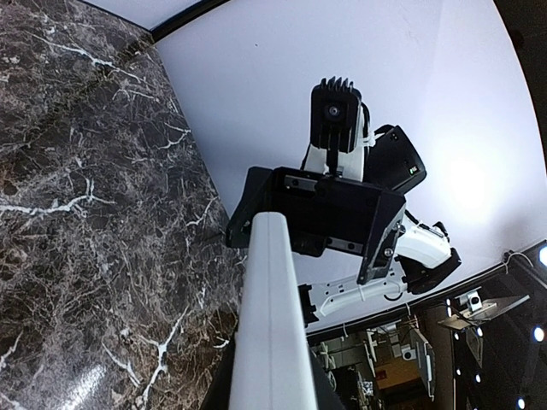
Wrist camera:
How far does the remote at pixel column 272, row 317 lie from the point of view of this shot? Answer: Around 68 mm
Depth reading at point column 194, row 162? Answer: Around 644 mm
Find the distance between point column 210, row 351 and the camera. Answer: Around 439 mm
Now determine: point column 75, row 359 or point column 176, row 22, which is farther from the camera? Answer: Point column 176, row 22
